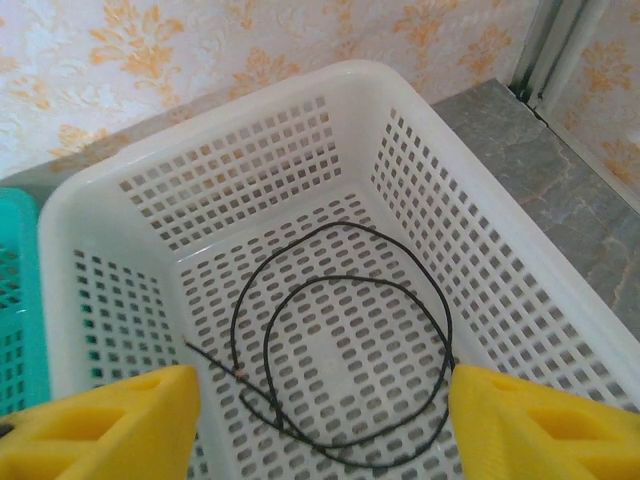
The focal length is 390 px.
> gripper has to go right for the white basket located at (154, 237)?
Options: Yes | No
No
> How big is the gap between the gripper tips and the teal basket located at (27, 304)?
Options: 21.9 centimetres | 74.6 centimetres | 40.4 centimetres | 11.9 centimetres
21.9 centimetres
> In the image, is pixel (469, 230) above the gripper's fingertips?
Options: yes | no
yes
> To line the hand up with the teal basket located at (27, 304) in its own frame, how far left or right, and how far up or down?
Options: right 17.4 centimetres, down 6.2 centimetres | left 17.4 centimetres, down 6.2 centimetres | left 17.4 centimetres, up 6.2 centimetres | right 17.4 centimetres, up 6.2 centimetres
left 17.4 centimetres, down 6.2 centimetres
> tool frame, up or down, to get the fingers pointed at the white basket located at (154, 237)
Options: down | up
down
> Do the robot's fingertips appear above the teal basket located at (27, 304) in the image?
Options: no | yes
no
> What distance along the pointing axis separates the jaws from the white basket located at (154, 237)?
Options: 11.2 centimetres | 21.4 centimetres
21.4 centimetres
